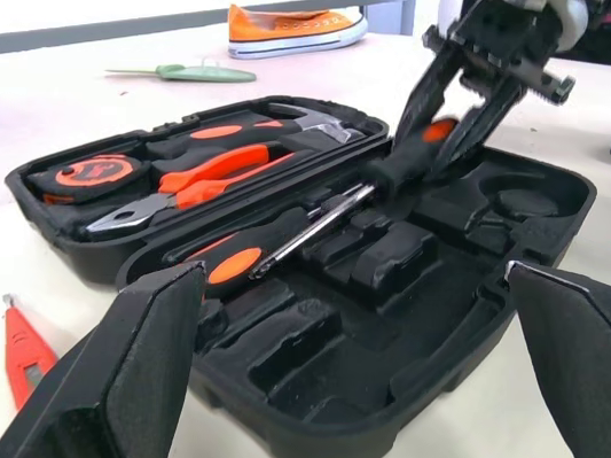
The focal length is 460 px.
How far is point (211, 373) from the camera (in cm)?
14.3
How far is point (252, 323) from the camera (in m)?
0.181
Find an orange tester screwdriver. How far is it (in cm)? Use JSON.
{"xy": [29, 356], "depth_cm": 16.9}
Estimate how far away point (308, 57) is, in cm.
65.7
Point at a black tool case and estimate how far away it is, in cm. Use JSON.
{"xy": [329, 350], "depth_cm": 17.8}
